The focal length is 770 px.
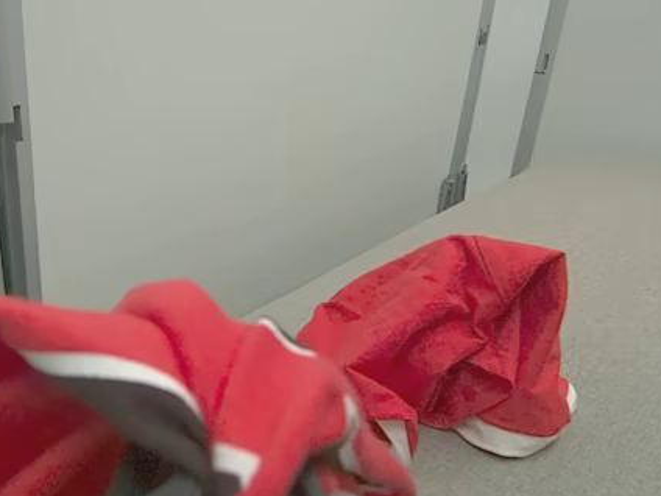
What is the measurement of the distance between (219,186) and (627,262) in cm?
49.0

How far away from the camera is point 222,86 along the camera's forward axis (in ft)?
3.107

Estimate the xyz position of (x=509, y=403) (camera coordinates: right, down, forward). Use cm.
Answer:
(11.2, 9.9, 49.2)

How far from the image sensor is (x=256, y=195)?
1078 millimetres

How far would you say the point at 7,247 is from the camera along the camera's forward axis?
0.744 meters

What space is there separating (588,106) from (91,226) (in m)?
0.984

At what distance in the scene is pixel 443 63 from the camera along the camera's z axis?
4.723 ft

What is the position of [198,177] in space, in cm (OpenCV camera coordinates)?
(-16.5, -8.9, 95.9)

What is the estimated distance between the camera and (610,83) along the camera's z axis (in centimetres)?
142.9

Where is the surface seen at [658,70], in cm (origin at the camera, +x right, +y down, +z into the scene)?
(54.2, -29.1, 138.3)

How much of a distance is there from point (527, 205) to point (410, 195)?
0.494m

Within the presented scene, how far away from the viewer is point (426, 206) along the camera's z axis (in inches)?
62.21

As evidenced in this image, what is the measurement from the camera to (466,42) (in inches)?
58.80

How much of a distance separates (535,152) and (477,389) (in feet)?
3.671

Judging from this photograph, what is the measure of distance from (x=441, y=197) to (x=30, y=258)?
1021 mm

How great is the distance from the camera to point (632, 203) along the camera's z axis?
40.17 inches

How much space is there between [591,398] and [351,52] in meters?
0.735

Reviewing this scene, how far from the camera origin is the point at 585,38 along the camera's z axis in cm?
143.1
